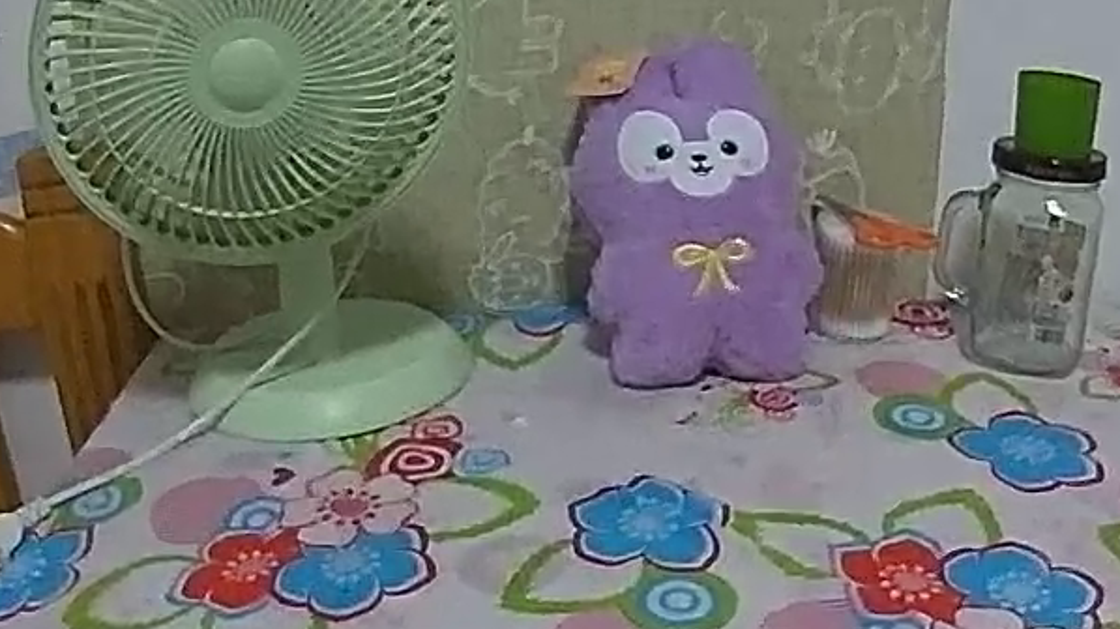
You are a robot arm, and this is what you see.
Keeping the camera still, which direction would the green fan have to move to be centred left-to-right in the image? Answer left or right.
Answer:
right
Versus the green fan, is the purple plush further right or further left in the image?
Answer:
right
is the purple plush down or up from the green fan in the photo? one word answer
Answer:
down
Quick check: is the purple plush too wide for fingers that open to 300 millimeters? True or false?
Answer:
false
